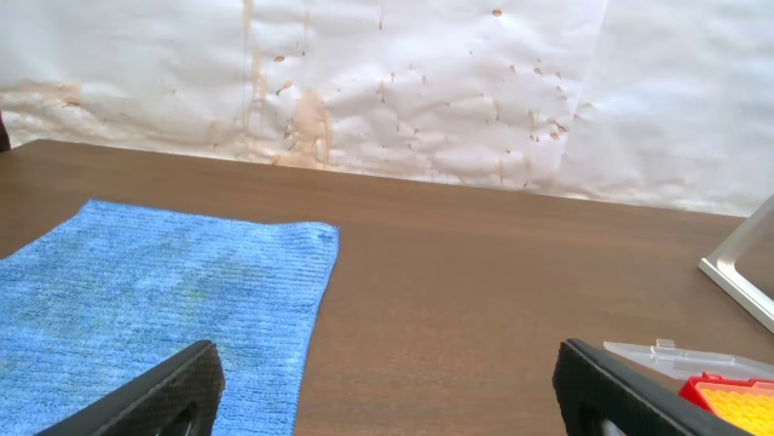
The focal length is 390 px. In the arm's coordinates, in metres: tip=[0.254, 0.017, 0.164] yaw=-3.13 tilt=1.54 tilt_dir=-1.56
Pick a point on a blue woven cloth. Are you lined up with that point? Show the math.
Blue woven cloth: pixel (144, 302)
Where the gripper would land if lowered straight down: below the image
Offset right in the image ≈ -0.192 m
Offset up in the image ≈ 0.175 m
Image right, in the arm's axes = (cos(yaw), sin(yaw)) = (cos(-3.13), sin(-3.13)) = (-1.000, -0.012)
Image up, in the arm's axes = (-sin(yaw), cos(yaw)) = (0.012, -1.000)
Move = offset right × image right + offset up × image up = -0.192 × (-1.000, -0.012) + 0.175 × (0.012, -1.000) = (0.194, -0.173) m
Goal = tip + move = (0.254, 0.017) + (0.194, -0.173) = (0.448, -0.156) m
Length of the move = √(0.194² + (-0.173)²) = 0.260 m
Lined up (within 0.02 m)? 0.260 ≥ 0.02, so no
